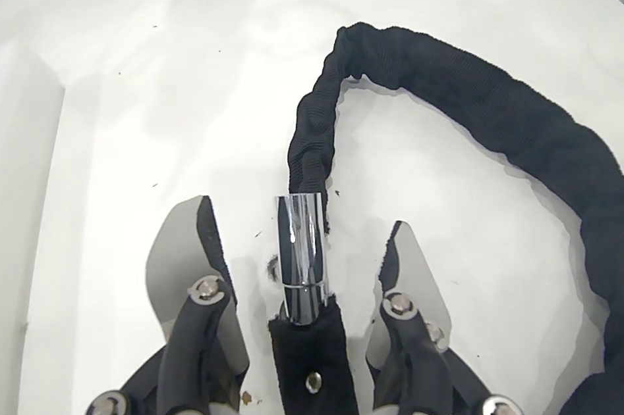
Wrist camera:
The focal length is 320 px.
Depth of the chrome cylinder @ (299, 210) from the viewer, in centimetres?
approx. 11.7 centimetres

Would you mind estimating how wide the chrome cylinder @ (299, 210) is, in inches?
approx. 0.7 inches

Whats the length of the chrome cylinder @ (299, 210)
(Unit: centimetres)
approx. 4.7 centimetres

